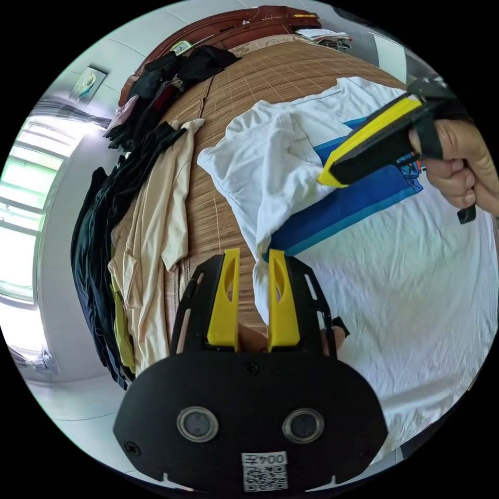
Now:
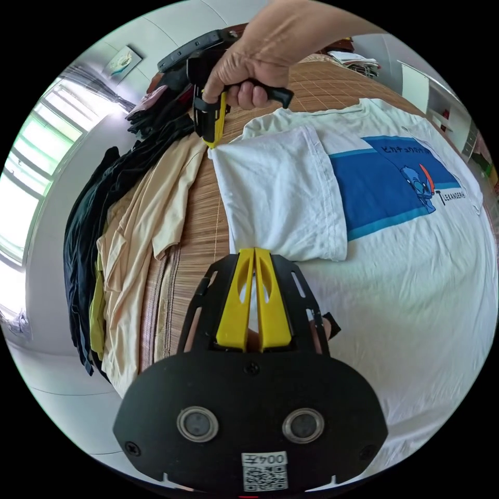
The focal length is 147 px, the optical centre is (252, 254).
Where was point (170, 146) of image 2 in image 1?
[156, 160]
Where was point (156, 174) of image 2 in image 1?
[150, 191]
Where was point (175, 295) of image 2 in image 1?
hidden
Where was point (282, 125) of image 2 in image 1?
[263, 120]
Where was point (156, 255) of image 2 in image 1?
[168, 269]
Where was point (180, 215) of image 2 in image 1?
[182, 228]
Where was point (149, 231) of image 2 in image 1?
[157, 247]
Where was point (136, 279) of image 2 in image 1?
[154, 293]
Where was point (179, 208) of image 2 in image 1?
[180, 221]
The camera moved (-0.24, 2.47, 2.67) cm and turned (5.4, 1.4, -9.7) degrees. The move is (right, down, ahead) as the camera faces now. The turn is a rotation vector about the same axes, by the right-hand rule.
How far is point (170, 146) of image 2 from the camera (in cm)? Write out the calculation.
In image 1: (156, 160)
Lens distortion: too large to triangulate
Depth by eye ≈ 31.5 cm
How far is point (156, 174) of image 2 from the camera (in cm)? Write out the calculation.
In image 1: (150, 191)
Lens distortion: too large to triangulate
Depth by eye ≈ 30.0 cm
